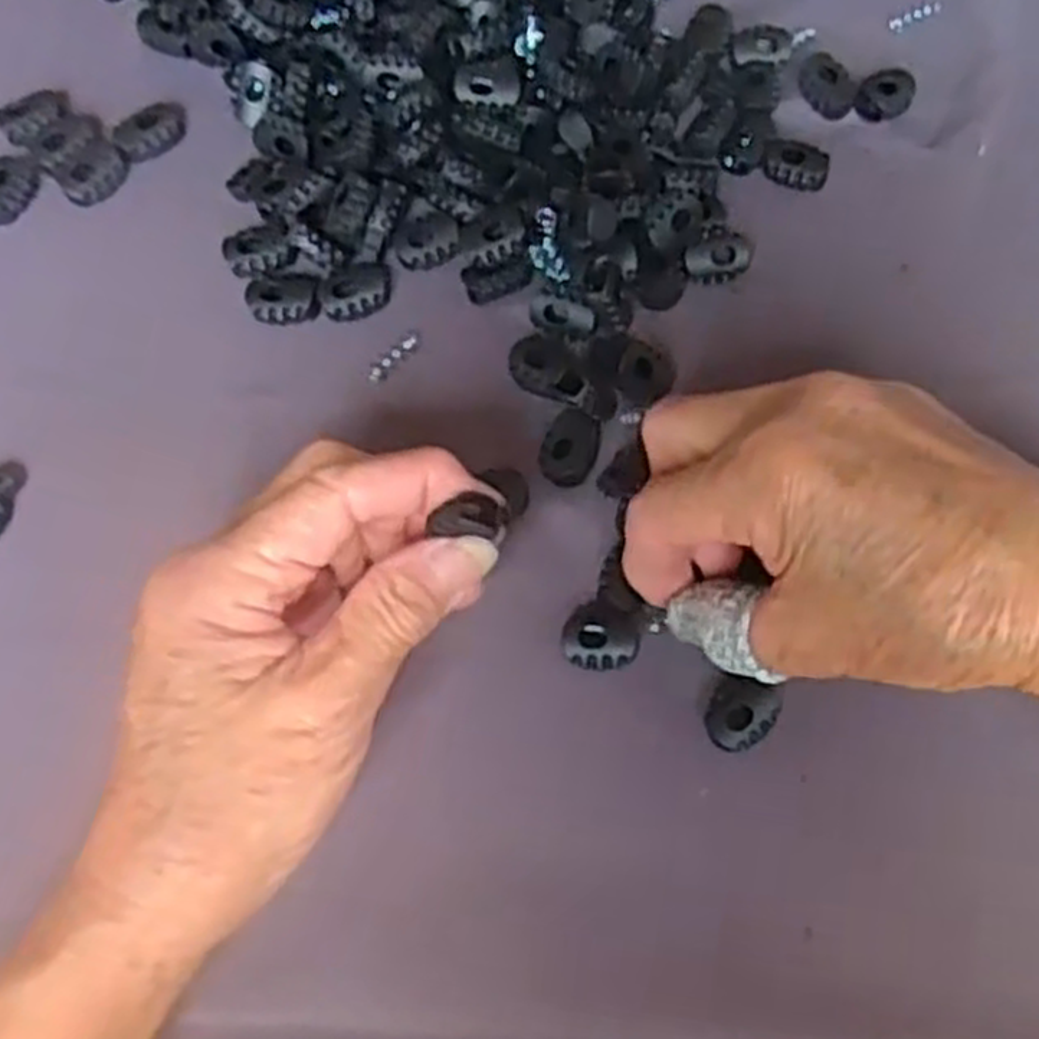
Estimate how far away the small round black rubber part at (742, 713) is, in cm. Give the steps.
Edge pixels: (750, 678), (730, 752)
Real span: about 2.2 cm
Span in pixels = sqrt((750 - 730)^2 + (752 - 678)^2) = 77 px
Focal length: about 1120 px
Depth = focal length * real span / span in pixels = 1120 * 2.2 / 77 = 32.0 cm
